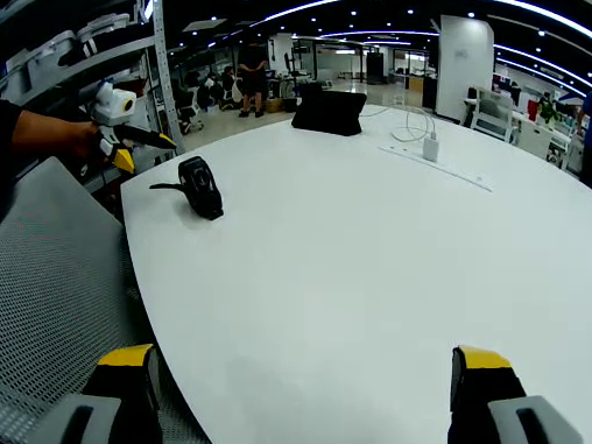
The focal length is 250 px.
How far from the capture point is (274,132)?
763 mm

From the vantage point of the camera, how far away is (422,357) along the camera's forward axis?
17.4 cm

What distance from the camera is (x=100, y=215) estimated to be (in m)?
0.349

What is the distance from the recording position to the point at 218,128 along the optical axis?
12.782 ft

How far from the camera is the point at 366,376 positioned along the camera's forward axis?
0.169 m

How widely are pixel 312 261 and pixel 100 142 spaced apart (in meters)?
0.405

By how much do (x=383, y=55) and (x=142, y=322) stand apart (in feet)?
22.947

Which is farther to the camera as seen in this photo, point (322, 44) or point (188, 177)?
point (322, 44)

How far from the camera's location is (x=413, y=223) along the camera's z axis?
329 mm

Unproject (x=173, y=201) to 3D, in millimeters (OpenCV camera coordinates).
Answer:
(-243, -44, 448)

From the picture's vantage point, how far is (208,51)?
5.005 m

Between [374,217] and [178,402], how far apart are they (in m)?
0.334

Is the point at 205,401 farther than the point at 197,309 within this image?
No

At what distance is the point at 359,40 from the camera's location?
506.8cm

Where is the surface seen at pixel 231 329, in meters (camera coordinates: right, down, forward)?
(-0.063, 0.103, 0.218)

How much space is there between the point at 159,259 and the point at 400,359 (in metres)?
0.320

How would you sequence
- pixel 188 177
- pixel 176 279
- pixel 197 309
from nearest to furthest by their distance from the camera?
pixel 197 309, pixel 176 279, pixel 188 177

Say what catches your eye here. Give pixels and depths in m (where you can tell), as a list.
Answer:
- tape measure [199, 187]: 0.357 m
- mesh chair seat [27, 311]
